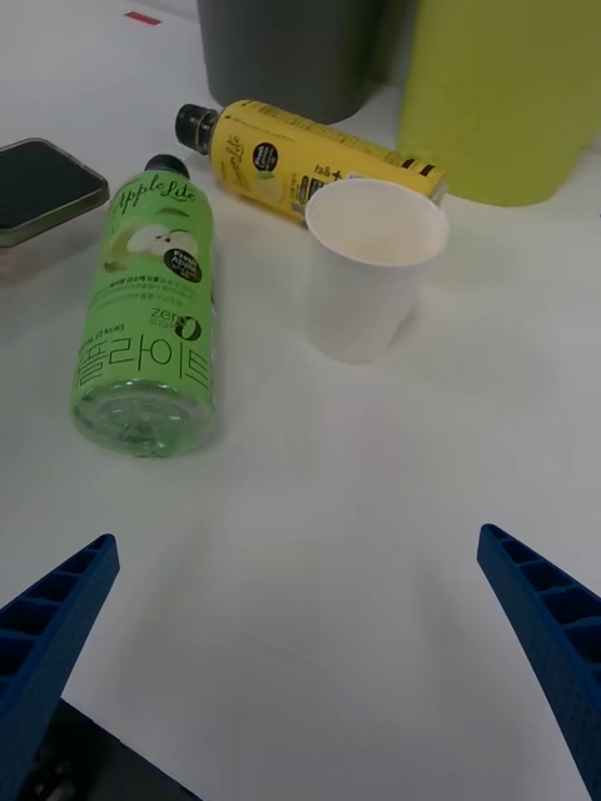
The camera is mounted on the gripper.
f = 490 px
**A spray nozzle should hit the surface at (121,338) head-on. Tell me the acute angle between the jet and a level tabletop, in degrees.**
77

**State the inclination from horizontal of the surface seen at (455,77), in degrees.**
83

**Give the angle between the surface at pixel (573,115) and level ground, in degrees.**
85

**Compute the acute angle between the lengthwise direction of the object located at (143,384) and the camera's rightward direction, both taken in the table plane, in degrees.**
85

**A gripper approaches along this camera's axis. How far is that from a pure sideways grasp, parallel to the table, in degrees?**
54

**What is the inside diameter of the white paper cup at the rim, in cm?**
7

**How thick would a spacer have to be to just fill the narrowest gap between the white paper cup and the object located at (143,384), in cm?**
5

